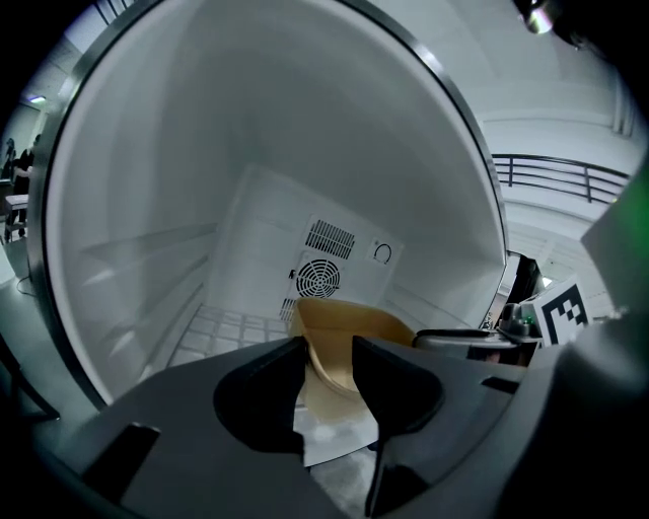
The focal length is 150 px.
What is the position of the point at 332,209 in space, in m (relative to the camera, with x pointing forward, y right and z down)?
(0.248, 0.007, -0.089)

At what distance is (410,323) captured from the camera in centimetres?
26.8

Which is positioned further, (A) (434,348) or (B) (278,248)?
(B) (278,248)

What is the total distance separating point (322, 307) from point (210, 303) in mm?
196

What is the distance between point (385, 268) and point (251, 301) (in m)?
0.28

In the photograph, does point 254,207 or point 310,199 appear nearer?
point 254,207

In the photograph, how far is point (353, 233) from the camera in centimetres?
27.7

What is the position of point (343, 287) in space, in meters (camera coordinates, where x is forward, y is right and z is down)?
(0.305, 0.031, 0.050)

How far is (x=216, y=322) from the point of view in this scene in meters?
0.18

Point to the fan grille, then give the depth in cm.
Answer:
(318, 278), 26.2 cm

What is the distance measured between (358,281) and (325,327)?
178 millimetres

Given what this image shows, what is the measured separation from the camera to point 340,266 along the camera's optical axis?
282mm

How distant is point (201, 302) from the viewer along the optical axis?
7.39 inches

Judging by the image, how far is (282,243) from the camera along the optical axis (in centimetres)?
23.7

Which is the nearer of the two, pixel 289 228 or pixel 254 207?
pixel 254 207

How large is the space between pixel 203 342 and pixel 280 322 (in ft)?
0.44

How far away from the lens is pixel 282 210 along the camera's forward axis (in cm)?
22.1

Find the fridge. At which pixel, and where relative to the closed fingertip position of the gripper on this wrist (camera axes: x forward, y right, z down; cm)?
(254,152), offset (4.3, -9.8, -18.8)

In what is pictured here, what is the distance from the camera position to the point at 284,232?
0.763 feet
